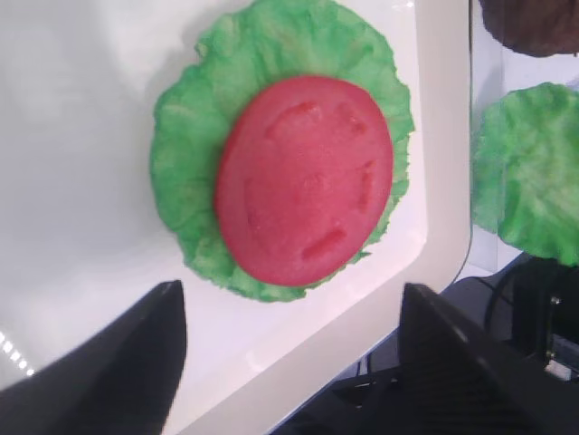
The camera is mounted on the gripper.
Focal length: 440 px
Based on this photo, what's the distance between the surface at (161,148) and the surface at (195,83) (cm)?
2.3
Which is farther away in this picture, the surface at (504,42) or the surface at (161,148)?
surface at (504,42)
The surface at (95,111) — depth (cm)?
14.2
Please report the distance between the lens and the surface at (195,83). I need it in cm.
13.9
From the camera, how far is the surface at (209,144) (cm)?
15.0
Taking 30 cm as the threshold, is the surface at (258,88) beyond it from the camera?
No.
